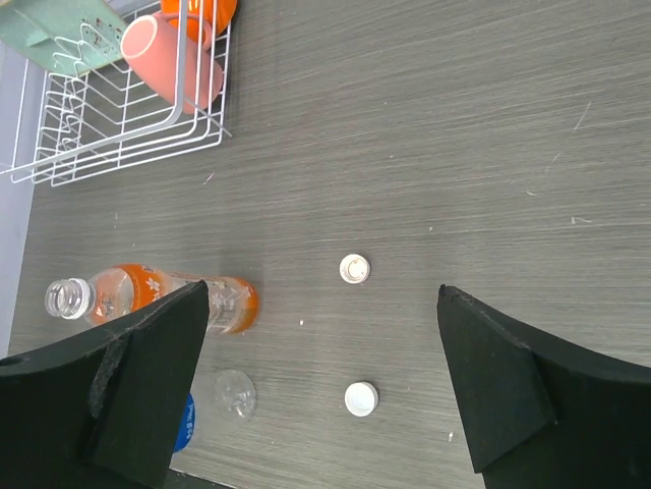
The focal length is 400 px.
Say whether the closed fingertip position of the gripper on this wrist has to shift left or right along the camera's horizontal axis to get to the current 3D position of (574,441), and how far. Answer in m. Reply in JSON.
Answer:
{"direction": "right", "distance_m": 0.044}

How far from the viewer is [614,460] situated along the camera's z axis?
0.061 meters

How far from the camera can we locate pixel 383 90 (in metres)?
0.444

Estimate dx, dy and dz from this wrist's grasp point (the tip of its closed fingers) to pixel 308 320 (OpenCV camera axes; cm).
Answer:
(-1.7, 6.6, 29.1)

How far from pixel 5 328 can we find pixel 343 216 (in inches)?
27.39

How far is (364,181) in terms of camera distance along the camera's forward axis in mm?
438

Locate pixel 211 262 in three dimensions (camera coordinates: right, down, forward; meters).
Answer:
(-0.150, 0.024, 0.515)

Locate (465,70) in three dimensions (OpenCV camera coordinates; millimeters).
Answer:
(142, -178, 406)

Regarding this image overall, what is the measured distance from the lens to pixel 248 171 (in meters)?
0.511

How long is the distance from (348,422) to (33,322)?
58.2cm

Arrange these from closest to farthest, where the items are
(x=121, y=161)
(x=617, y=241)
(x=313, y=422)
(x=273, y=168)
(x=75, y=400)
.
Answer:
(x=75, y=400) → (x=617, y=241) → (x=313, y=422) → (x=273, y=168) → (x=121, y=161)

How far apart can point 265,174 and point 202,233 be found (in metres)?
0.119

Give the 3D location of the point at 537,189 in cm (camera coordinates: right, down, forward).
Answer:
(19.2, -4.9, 36.0)

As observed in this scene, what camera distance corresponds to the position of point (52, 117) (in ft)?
2.378

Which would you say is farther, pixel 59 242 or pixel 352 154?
pixel 59 242

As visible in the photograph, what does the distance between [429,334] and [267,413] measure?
205 millimetres

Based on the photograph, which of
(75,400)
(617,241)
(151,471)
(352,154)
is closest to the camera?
(75,400)

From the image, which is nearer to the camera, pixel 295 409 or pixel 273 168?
pixel 295 409

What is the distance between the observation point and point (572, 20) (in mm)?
369

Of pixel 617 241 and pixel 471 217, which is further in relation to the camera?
pixel 471 217

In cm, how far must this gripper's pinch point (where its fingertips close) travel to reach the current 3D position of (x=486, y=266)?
26.7

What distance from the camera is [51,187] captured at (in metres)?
0.703

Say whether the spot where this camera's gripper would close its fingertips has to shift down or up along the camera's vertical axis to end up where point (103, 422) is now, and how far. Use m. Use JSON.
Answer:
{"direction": "down", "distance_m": 0.019}

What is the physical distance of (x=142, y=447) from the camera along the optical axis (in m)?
0.099

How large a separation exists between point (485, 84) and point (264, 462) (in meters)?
0.462

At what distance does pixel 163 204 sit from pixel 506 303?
0.463 metres

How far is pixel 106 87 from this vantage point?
659mm
